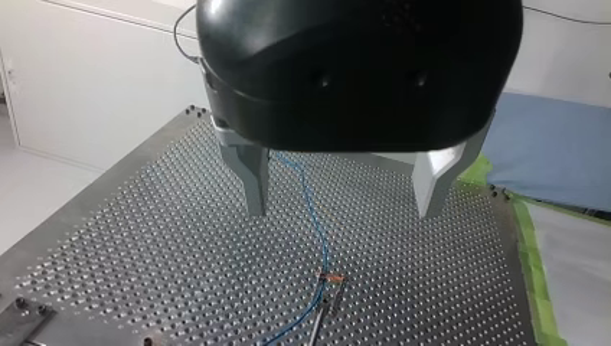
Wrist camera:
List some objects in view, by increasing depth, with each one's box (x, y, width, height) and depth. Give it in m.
1. blue cable: [264, 153, 65, 193]; 0.894 m
2. blue cloth: [483, 94, 128, 116]; 1.212 m
3. white cabinet: [1, 0, 207, 169]; 1.731 m

